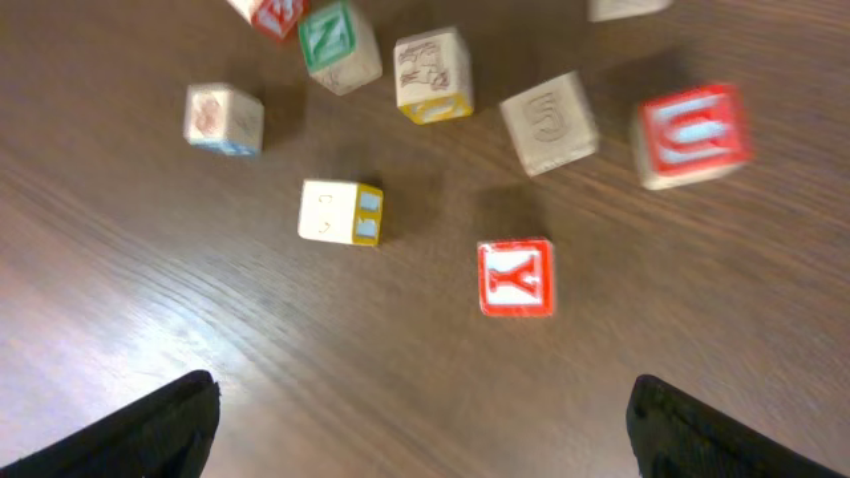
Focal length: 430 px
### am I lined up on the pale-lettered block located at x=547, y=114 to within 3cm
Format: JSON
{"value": false}

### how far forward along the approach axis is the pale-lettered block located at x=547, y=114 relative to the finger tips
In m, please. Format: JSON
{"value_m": 0.115}

